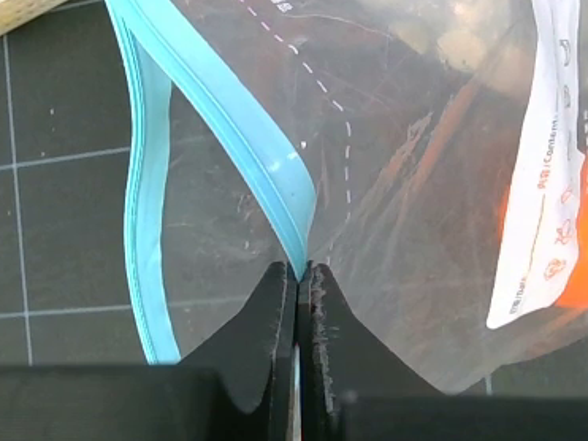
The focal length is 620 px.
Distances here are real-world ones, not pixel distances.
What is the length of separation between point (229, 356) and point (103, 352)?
374 millimetres

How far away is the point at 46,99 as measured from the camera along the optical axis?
446 mm

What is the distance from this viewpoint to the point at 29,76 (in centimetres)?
45.0

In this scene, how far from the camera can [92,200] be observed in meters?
0.437

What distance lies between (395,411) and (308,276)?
0.099 m

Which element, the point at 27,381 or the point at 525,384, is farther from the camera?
the point at 525,384

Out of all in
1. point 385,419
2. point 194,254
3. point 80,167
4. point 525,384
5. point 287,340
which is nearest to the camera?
point 385,419

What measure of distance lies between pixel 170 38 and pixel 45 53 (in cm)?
39.3

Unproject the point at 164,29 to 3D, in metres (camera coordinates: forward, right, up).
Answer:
(0.099, -0.021, 0.031)

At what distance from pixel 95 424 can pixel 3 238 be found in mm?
470

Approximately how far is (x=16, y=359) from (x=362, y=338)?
423 mm

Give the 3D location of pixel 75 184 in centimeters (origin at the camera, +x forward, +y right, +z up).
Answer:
(44.0, -15.4, 2.5)

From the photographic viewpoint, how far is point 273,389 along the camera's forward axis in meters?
0.079

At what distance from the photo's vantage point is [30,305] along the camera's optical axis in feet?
1.482

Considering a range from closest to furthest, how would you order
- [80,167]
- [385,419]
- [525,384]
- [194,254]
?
1. [385,419]
2. [194,254]
3. [525,384]
4. [80,167]

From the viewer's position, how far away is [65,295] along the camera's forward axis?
44.4 cm

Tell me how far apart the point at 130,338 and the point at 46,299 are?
7.2cm

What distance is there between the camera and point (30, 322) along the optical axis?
45.2cm

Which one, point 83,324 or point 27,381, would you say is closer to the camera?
point 27,381

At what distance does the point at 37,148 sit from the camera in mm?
449

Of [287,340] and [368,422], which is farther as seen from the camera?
[287,340]

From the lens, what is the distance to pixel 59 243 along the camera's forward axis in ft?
1.458

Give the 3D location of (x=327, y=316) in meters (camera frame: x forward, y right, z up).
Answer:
(0.108, 0.006, -0.017)
